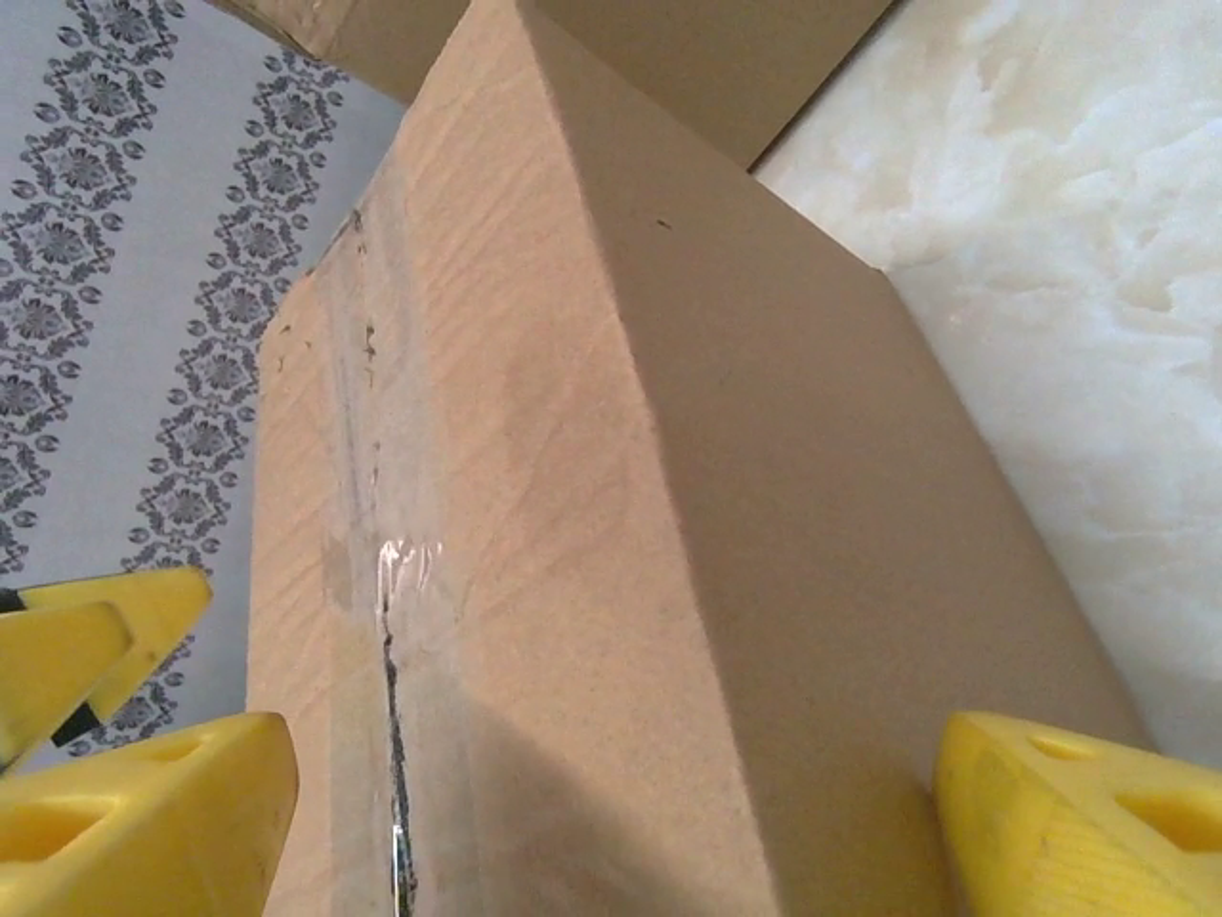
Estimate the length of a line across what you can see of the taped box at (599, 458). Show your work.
Physical size ≈ 20.4 cm
Opposite edges: (258, 458), (991, 458)
Size in pixels = 991 − 258 = 733 px
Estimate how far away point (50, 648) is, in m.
0.180
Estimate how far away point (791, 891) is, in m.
0.071
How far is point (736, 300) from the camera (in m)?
0.143
